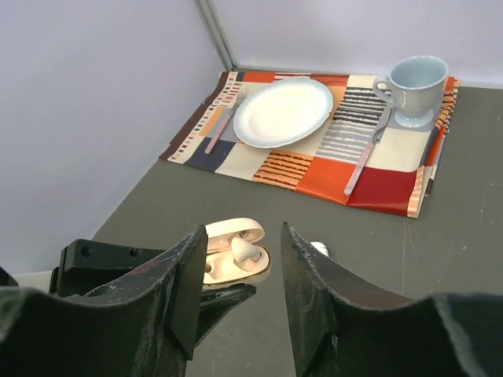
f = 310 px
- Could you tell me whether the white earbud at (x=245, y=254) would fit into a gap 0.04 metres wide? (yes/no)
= Yes.
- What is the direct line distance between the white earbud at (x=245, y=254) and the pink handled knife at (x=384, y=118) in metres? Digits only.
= 0.484
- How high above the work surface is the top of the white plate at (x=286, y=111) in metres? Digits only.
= 0.039
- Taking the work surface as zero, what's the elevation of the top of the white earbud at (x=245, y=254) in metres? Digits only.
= 0.269
